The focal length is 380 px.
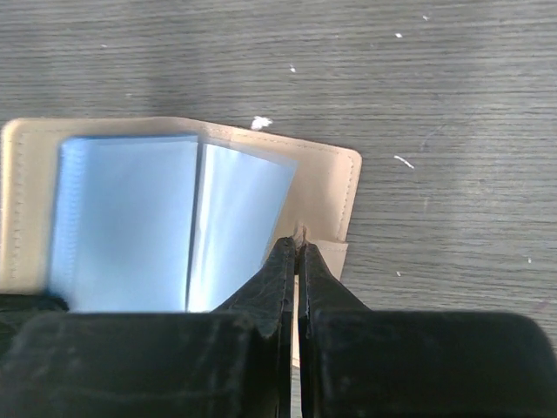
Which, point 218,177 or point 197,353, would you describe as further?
point 218,177

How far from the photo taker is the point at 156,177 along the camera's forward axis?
0.498 feet

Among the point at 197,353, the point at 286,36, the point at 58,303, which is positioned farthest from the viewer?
the point at 286,36

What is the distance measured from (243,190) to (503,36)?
123 millimetres

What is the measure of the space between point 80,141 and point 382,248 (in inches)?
4.95

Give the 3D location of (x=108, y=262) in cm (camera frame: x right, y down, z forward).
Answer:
(-6.3, 2.0, 14.4)

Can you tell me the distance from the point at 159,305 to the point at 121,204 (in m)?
0.050

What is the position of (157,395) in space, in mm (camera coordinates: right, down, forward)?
(-10, 15, 31)

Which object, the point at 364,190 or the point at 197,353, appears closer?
the point at 197,353

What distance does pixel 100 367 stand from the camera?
33mm

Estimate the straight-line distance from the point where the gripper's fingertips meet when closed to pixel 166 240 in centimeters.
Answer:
5.6

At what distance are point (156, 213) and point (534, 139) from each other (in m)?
0.157

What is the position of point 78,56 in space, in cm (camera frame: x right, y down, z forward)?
(-9.2, -7.0, 17.9)

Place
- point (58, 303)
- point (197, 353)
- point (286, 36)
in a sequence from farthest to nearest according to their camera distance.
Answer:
point (286, 36), point (58, 303), point (197, 353)

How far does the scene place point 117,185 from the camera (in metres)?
0.139

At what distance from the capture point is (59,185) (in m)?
0.124

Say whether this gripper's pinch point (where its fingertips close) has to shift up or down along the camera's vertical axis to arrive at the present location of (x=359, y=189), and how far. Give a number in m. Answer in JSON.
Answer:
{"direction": "up", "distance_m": 0.026}

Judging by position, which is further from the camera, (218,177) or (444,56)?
(218,177)

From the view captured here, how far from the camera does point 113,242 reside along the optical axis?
0.471 ft

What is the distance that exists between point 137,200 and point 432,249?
125 mm

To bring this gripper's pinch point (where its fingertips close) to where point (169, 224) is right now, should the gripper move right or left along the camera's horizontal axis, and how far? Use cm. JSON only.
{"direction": "left", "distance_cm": 5.3}

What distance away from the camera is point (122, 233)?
5.71 inches

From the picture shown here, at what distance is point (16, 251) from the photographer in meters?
0.123

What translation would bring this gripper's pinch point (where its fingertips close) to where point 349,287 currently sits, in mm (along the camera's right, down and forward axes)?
(26, 20, 28)

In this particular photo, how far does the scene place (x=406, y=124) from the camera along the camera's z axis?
6.10 inches

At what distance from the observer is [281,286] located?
99 mm

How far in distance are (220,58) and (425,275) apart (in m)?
0.133
